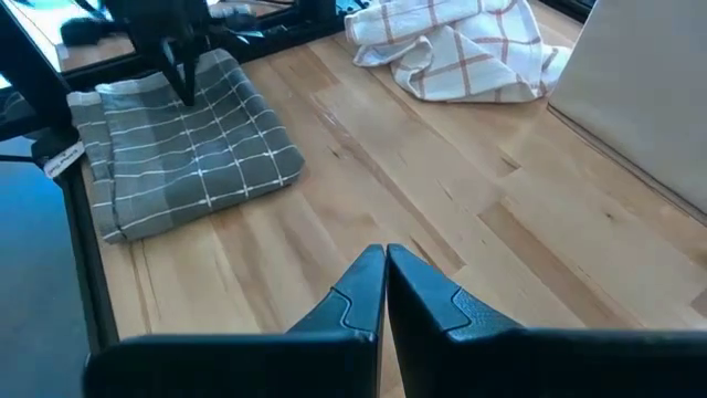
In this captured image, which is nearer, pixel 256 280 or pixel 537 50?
pixel 256 280

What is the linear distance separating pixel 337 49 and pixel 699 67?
15.73 inches

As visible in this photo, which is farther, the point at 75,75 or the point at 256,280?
the point at 75,75

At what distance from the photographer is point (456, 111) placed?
1.439 ft

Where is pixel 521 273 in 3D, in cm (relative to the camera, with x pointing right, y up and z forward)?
(14.7, -6.4, 30.9)

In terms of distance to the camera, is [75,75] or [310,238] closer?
[310,238]

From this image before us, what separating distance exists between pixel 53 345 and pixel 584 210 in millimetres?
480

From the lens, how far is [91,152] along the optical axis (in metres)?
0.366

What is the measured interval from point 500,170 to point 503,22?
0.197m

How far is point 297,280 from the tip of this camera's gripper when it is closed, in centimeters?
21.3

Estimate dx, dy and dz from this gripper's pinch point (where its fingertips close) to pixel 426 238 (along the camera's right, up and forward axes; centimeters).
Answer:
(5.8, -1.7, 22.2)

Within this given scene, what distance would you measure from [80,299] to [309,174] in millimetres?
230

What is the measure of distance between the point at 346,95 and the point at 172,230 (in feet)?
0.850

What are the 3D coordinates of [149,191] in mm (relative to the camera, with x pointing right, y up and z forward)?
(-183, 7, 319)

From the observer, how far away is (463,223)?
1.118 feet

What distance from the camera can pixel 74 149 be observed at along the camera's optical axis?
0.389 m

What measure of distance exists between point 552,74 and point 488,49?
0.083m

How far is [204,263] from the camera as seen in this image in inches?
12.47

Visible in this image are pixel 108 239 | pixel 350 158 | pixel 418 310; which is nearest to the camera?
pixel 418 310

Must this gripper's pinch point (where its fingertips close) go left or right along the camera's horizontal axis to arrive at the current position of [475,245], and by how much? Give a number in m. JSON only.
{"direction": "right", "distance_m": 0.102}

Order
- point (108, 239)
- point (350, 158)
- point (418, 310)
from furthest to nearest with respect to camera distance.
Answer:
point (350, 158) > point (108, 239) > point (418, 310)

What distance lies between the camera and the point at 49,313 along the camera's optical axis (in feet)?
0.958

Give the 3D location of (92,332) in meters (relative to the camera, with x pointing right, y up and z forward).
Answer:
(-0.207, -0.105, 0.280)

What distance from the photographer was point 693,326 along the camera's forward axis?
282 mm

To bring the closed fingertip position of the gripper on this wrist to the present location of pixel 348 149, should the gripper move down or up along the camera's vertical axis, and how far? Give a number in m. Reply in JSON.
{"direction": "up", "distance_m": 0.075}

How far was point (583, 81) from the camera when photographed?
38.4 cm

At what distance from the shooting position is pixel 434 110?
439 millimetres
